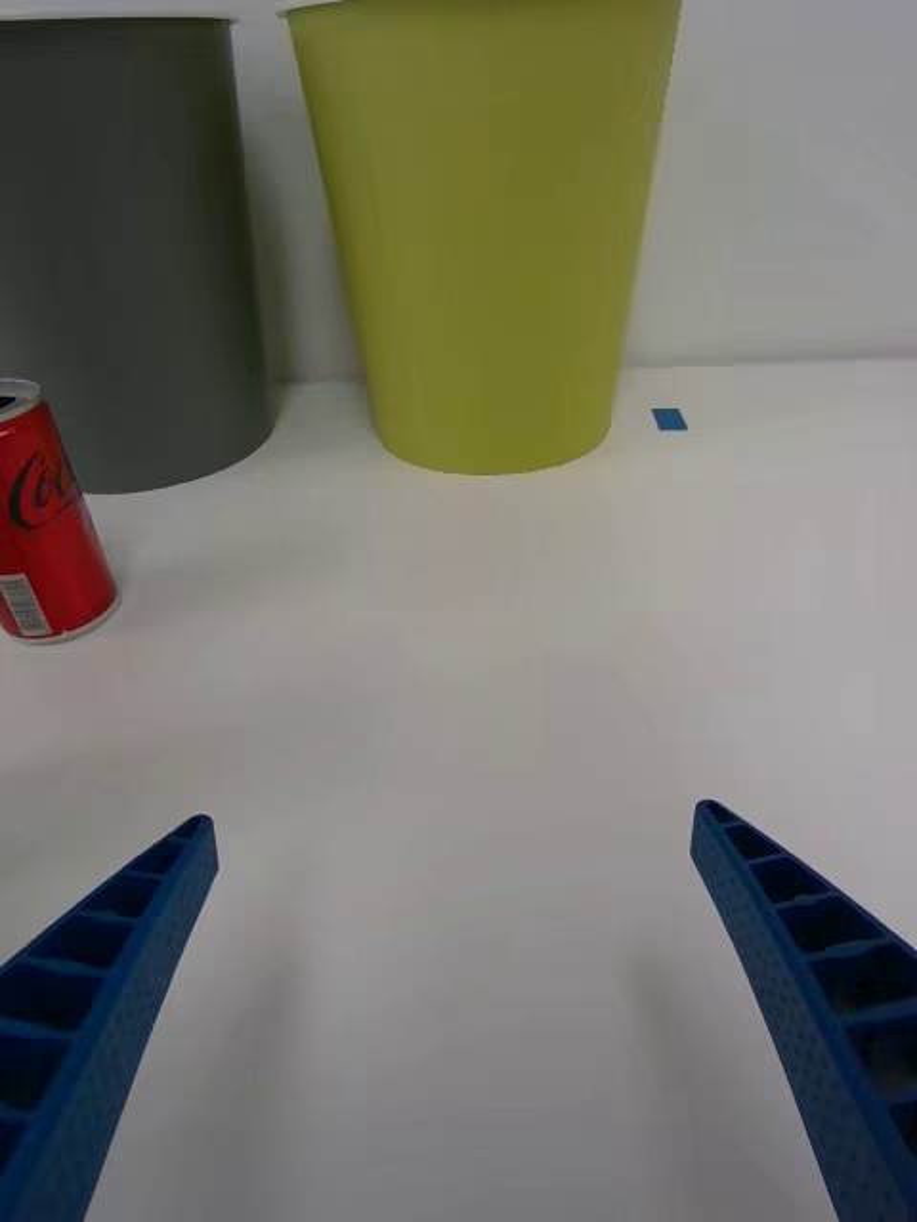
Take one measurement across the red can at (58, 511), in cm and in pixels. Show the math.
Real span ≈ 9.1 cm
Endpoints: (58, 430), (58, 638)
Span in the image = 638 - 430 = 208 px
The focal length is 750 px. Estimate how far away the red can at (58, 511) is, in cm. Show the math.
Distance from the camera = focal length × real span / span in the image = 750 × 9.1 / 208 = 32.8 cm
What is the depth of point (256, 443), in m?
0.495
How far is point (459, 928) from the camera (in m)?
0.219
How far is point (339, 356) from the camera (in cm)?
58.4
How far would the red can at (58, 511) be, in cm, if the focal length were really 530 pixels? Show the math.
Distance from the camera = focal length × real span / span in the image = 530 × 9.1 / 208 = 23.2 cm
